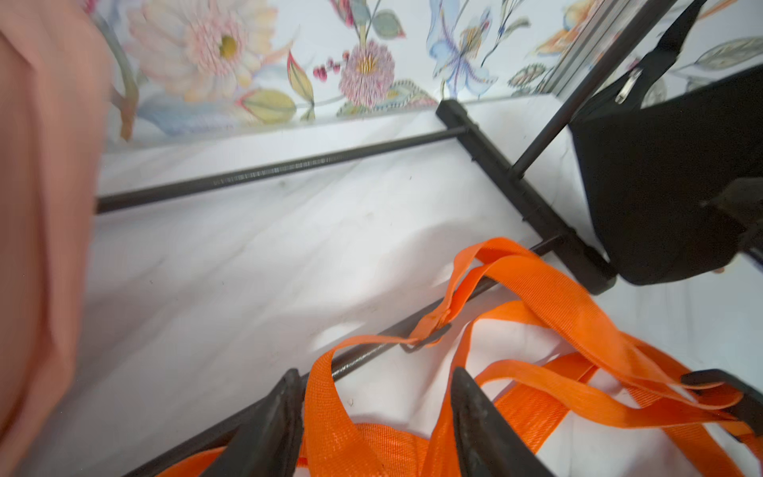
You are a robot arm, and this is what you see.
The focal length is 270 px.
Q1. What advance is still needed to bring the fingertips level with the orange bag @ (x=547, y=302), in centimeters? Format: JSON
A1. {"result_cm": 11.4}

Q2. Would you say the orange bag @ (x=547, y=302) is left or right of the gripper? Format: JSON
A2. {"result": "right"}

